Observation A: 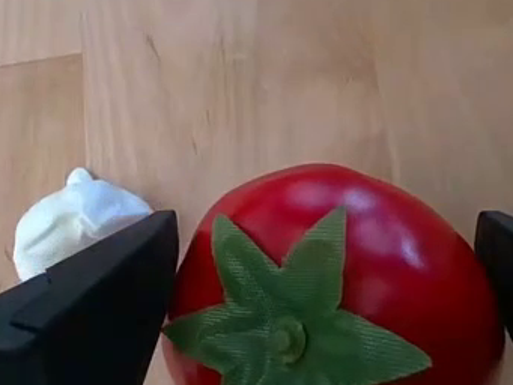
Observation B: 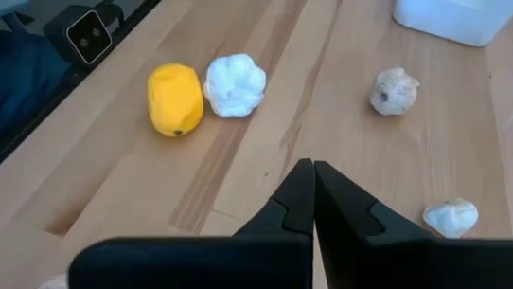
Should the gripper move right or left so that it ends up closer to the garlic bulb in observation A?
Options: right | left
left
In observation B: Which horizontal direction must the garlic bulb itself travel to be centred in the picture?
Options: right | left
left
